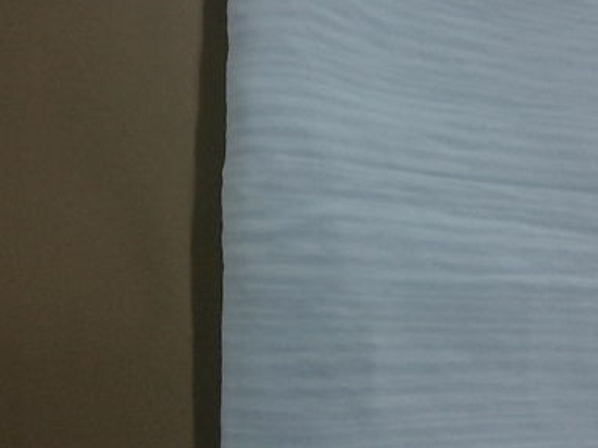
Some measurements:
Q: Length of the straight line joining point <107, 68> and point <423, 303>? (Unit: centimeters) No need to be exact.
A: 11 cm.
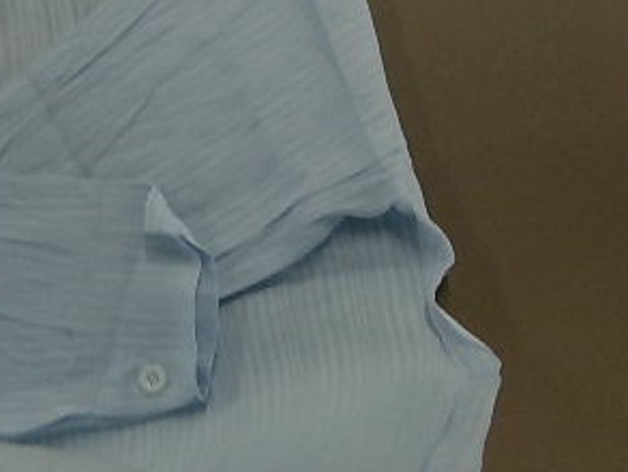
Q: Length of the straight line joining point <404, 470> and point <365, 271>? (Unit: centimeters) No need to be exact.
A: 9 cm.
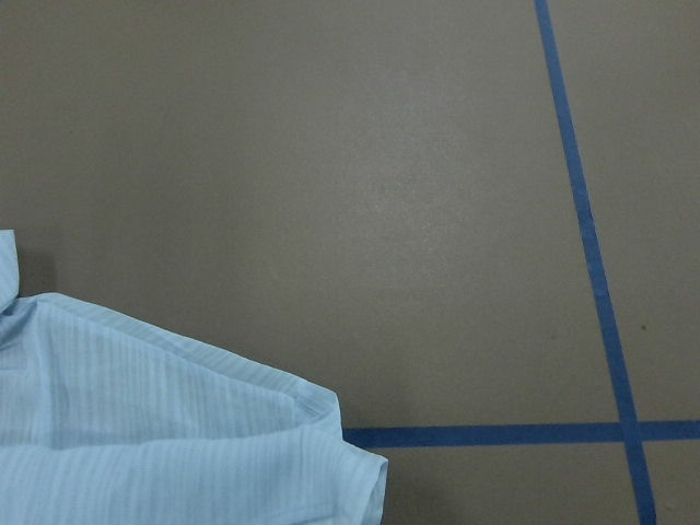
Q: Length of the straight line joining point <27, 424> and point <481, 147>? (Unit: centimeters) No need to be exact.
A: 30 cm.
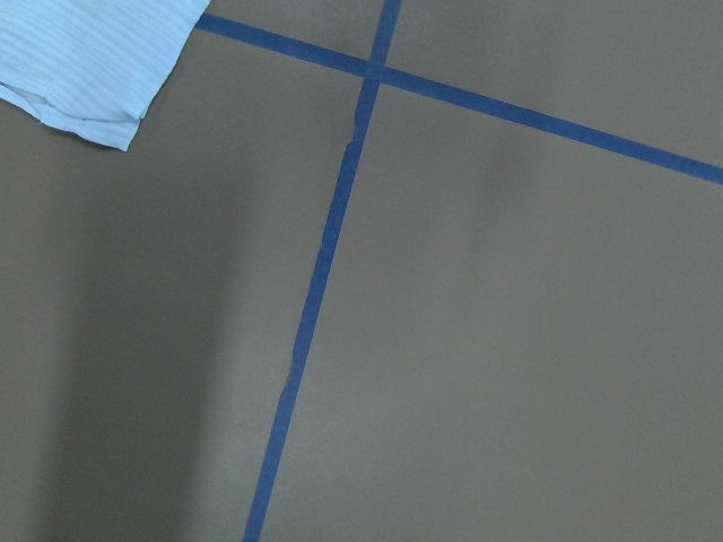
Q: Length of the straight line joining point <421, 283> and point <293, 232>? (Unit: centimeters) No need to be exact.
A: 9 cm.
